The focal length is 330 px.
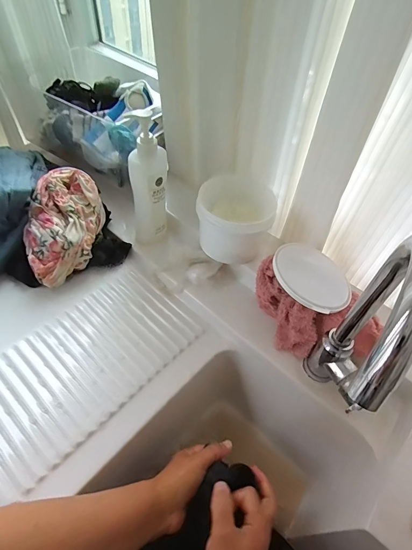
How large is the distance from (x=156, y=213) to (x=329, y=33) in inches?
13.48

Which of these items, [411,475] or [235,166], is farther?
[235,166]

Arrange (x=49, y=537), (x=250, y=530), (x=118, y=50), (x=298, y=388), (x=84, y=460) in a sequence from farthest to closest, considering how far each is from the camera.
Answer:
1. (x=118, y=50)
2. (x=298, y=388)
3. (x=84, y=460)
4. (x=250, y=530)
5. (x=49, y=537)

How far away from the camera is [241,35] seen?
0.419 metres

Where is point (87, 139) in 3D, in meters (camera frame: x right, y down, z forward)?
(-0.227, -0.261, 0.632)

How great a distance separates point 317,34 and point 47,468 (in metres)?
0.581

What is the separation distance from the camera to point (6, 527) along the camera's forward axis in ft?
0.930

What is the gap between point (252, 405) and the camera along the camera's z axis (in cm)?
54.2

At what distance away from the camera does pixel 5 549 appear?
27.4cm

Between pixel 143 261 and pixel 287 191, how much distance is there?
273 millimetres

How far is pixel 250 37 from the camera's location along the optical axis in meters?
0.418

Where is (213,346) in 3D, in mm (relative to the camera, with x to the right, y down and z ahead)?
(11, 112, 519)

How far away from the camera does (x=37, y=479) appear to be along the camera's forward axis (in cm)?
38.2

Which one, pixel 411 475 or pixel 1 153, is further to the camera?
pixel 1 153

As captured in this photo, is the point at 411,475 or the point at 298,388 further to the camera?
the point at 298,388

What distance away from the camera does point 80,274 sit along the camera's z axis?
1.859 feet

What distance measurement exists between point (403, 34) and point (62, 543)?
56.8 centimetres

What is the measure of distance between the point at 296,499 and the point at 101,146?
702 millimetres

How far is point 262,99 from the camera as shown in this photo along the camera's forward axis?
1.460 ft

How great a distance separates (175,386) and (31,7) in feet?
2.614

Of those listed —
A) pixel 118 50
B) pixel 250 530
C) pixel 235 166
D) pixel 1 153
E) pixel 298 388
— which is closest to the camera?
pixel 250 530

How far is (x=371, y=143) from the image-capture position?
0.453 m

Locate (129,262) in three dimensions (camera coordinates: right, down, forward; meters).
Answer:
(-0.138, -0.022, 0.592)
